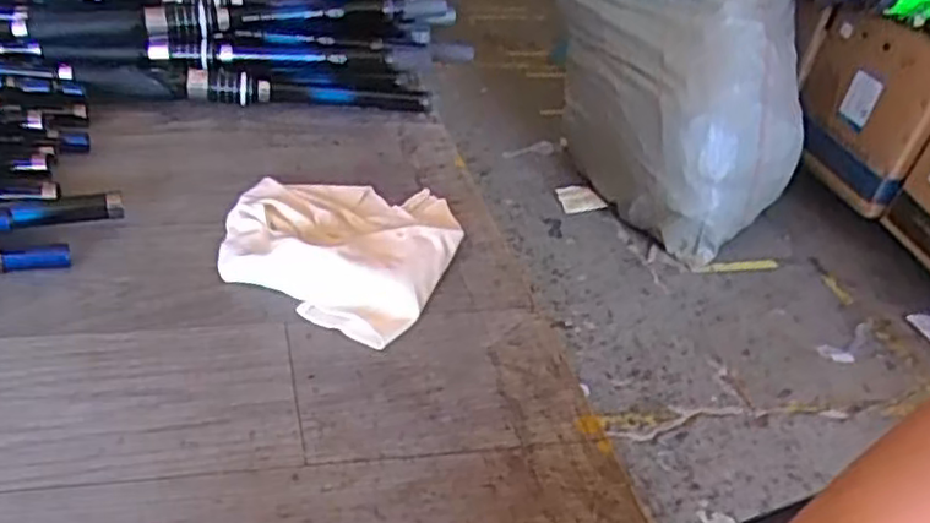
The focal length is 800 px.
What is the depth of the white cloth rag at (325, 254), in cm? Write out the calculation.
Edges: (240, 195), (435, 289)
Real size ≈ 16.2 cm
Apparent size = √((435 − 240)² + (289 − 195)²) = 216 px
Distance = focal length × real size / apparent size = 800 × 16.2 / 216 = 60.0 cm
